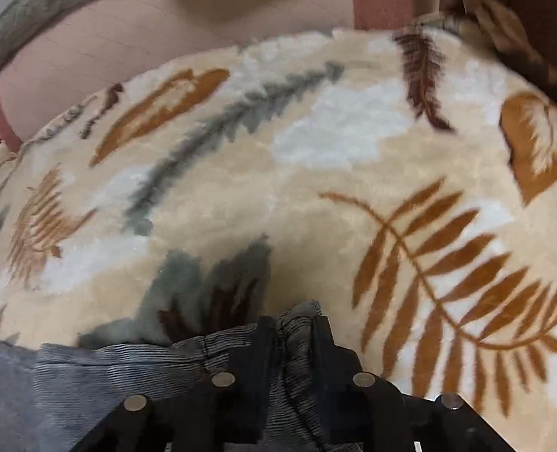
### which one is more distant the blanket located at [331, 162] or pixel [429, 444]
The blanket located at [331, 162].

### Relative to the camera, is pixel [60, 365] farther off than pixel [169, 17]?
No.

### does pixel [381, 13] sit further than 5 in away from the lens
Yes.

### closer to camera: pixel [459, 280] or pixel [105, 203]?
Pixel [459, 280].

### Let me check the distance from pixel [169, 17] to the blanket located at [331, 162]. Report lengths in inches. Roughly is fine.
About 13 in.

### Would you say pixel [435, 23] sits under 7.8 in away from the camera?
No.

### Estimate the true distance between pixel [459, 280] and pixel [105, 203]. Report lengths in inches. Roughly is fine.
About 10 in.

